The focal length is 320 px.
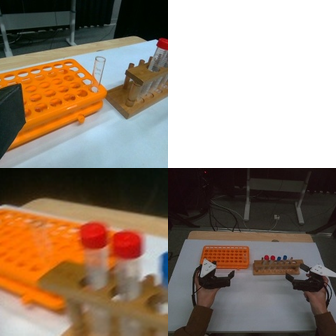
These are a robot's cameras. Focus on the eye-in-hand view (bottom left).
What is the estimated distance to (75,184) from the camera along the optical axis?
5.878ft

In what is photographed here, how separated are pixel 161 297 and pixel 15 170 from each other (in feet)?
4.755

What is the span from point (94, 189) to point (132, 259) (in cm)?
159.2

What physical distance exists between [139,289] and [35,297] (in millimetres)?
168

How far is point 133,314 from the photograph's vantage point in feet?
0.678

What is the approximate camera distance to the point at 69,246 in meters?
0.388

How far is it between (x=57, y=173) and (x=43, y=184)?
0.440 ft

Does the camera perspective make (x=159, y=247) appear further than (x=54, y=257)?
Yes

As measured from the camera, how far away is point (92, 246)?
0.704ft

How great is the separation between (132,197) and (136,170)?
0.483ft

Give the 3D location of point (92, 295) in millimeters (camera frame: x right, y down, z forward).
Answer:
(7, 32, 229)

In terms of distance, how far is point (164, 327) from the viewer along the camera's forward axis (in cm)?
19.3

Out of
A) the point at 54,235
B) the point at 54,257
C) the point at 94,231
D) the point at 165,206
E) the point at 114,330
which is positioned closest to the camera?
the point at 94,231

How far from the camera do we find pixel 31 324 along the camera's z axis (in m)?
0.346

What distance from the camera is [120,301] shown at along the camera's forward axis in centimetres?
21.8

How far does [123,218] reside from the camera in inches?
23.21

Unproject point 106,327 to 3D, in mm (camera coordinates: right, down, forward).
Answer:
(19, 64, 260)

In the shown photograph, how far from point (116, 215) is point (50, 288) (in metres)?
0.378

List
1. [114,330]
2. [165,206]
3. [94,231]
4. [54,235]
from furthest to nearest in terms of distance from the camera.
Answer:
[165,206], [54,235], [114,330], [94,231]

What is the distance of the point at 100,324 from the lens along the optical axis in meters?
0.258

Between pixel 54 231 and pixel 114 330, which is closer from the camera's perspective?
pixel 114 330

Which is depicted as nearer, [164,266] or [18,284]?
[164,266]

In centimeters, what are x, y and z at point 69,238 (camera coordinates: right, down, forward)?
(-1.7, -1.6, 40.4)
